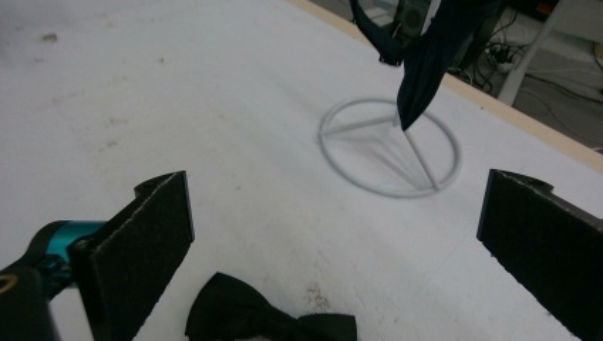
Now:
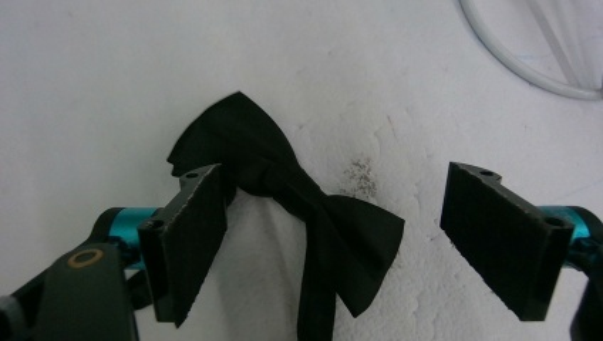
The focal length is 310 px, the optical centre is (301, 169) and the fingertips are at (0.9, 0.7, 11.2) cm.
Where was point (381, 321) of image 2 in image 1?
out of view
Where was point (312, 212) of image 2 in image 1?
[289, 333]
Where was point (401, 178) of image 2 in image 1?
[342, 287]
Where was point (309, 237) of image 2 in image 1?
out of view
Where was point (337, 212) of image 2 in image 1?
[307, 327]
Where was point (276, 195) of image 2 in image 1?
[262, 331]
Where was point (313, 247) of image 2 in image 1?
out of view
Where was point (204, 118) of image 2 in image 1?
[200, 299]
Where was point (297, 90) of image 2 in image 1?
[254, 256]
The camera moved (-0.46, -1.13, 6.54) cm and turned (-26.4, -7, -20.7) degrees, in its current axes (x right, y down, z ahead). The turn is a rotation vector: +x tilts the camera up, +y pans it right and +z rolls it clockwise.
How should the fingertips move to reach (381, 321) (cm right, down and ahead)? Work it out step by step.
Match in image 1: out of view, so can't triangulate
Depth by eye ≈ 12.8 cm
Right of the camera = (x - centre x) × depth / focal length = (381 - 301) × 12.8 / 310 = 3.3 cm
Down from the camera = (y - centre y) × depth / focal length = (321 - 169) × 12.8 / 310 = 6.3 cm
Offset = (right, down, depth) - fingertips = (3.3, 6.3, 12.8) - (0.9, 0.7, 11.2) = (2.4, 5.6, 1.6) cm
Between the fingers? no
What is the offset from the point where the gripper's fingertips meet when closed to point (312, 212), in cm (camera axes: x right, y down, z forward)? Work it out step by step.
Match in image 1: (289, 333)
Lens distortion: small
Without the rotation = (289, 333) rotated by (26.4, 7, 20.7) degrees = (299, 173)
Shift in y = 173 - 212 = -39 px
Pixels from centre = 173 - 169 = 4 px
Depth = (focal length × move down - pixels from centre × move ahead) / shift = (310 × (-1.13) - 4 × 6.54) / (-39) = (-350.3 - 26.16) / (-39) = -376.46 / (-39) = 9.7 cm
Right of the camera = (x - centre x) × depth / focal length = (312 - 301) × 9.7 / 310 = 0.3 cm
Down from the camera = (y - centre y) × depth / focal length = (212 - 169) × 9.7 / 310 = 1.3 cm
Offset = (right, down, depth) - fingertips = (0.3, 1.3, 9.7) - (0.9, 0.7, 11.2) = (-0.6, 0.6, -1.5) cm
Between the fingers? yes
